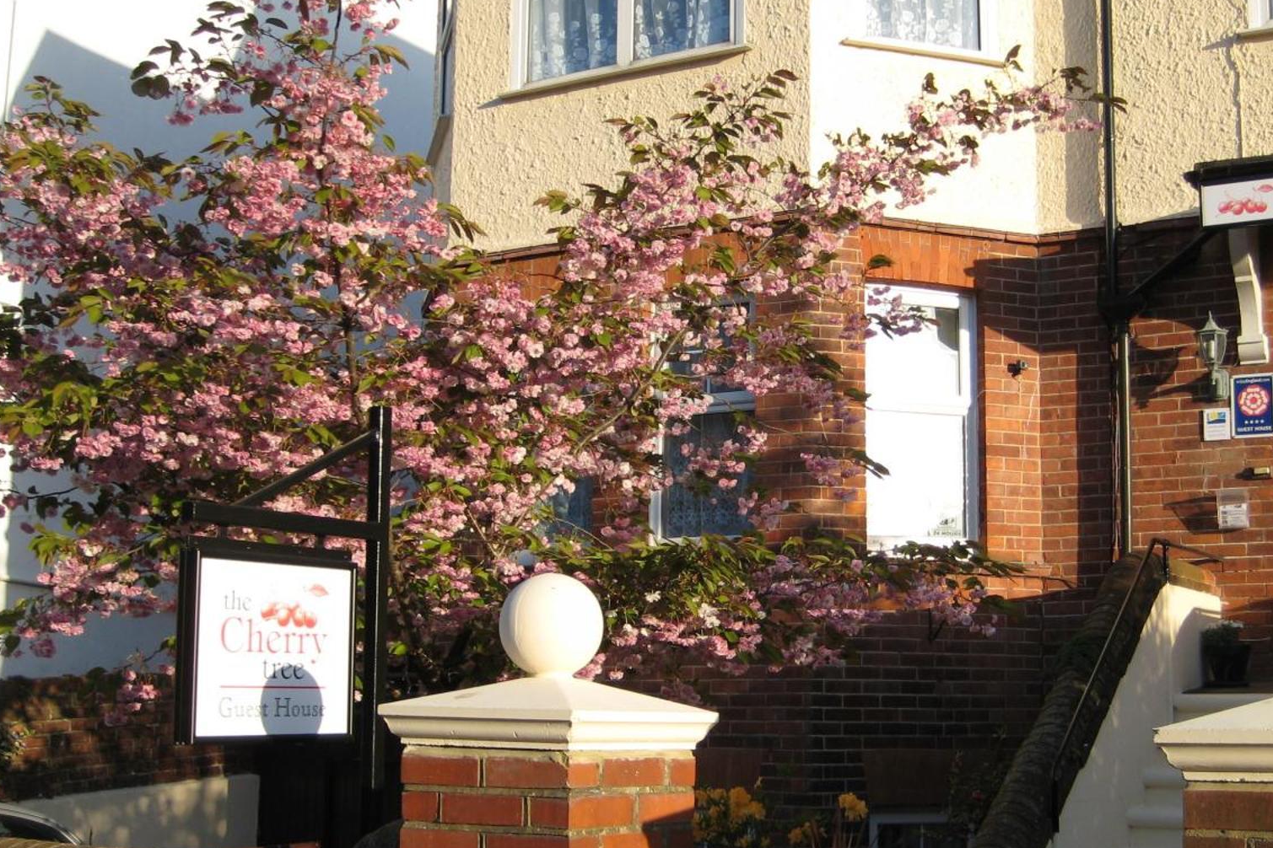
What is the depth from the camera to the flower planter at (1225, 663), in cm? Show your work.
Edge pixels: (1200, 655), (1250, 655)
Real size across the view: about 27.2 cm
Size in pixels = 1250 - 1200 = 50 px
Focal length: about 1720 px
Depth = focal length * real size / size in pixels = 1720 * 27.2 / 50 = 935.7 cm
